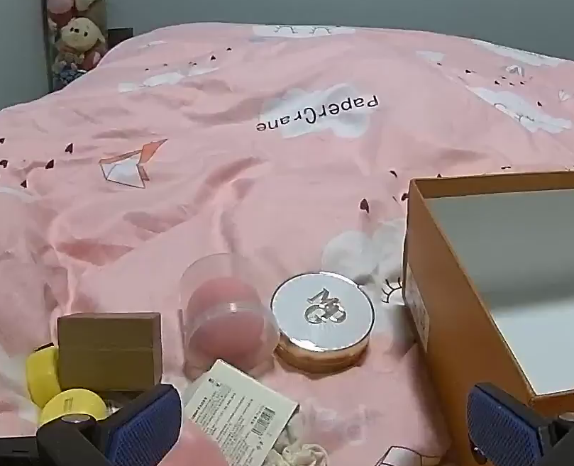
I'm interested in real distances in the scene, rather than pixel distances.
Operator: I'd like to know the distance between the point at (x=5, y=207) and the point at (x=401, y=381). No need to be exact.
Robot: Around 33 cm.
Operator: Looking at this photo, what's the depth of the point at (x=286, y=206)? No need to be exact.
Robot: Around 47 cm.
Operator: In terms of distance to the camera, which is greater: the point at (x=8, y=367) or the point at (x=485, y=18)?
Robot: The point at (x=485, y=18).
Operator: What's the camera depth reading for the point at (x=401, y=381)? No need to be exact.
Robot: Around 34 cm.
